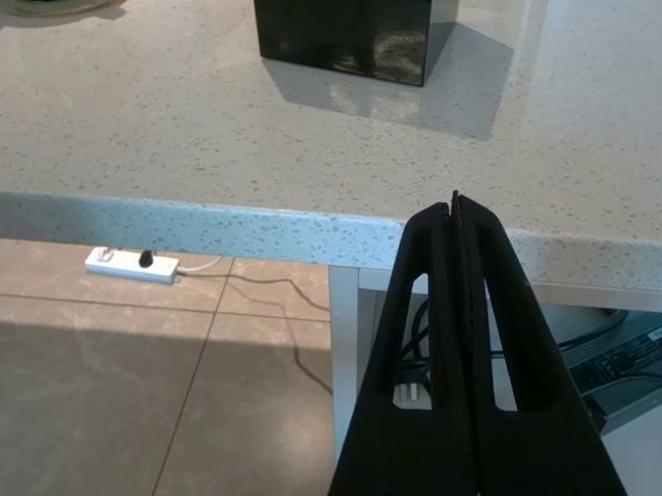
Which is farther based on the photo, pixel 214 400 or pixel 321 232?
pixel 214 400

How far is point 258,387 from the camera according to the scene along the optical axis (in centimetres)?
110.9

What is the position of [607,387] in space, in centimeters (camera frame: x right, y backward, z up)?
(27.3, -55.3, -13.9)

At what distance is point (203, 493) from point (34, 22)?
753mm

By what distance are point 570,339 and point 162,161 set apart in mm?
436

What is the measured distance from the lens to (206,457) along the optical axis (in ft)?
3.350

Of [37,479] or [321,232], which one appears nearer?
[321,232]

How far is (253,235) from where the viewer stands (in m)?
0.336

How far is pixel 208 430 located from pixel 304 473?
0.608 ft

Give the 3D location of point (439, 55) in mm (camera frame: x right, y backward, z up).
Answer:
(85, -449, 148)

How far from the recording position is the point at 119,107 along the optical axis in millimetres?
405

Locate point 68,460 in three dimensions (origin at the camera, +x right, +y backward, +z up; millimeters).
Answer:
(-429, -1038, -352)

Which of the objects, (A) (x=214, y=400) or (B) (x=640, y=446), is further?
(A) (x=214, y=400)

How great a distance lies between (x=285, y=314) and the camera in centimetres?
122.3

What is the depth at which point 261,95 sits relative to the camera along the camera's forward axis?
0.412 m

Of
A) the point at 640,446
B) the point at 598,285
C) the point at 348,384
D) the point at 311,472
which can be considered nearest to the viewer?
the point at 598,285

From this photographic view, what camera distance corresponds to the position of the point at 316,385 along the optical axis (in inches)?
43.58

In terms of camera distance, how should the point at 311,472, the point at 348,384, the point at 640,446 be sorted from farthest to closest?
the point at 311,472 → the point at 640,446 → the point at 348,384

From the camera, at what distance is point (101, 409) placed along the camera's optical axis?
109.4 centimetres

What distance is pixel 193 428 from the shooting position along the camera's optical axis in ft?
3.474

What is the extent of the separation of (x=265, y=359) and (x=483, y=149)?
0.861 m

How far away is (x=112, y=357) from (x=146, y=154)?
2.934 feet

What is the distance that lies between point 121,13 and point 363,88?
0.227 meters
